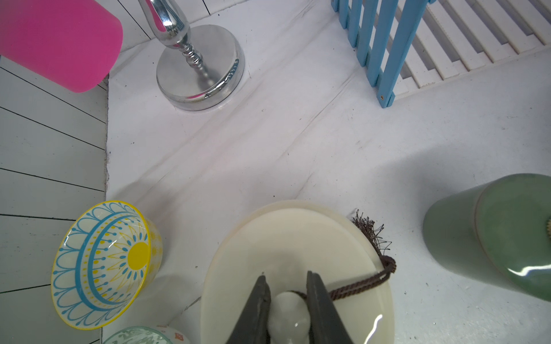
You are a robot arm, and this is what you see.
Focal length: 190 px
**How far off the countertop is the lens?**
approximately 9.6 in

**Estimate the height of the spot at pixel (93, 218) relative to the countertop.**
approximately 1.7 in

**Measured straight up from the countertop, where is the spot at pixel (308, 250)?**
approximately 4.7 in

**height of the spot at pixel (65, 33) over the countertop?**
approximately 5.9 in

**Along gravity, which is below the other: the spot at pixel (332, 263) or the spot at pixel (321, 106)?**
the spot at pixel (321, 106)

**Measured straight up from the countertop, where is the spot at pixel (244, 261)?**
approximately 4.8 in

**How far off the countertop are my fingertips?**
approximately 5.4 in

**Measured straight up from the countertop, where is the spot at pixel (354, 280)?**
approximately 4.8 in

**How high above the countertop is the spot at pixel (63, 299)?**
approximately 1.9 in

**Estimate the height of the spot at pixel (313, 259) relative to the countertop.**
approximately 4.7 in

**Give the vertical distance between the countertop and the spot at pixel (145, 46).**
approximately 0.0 in

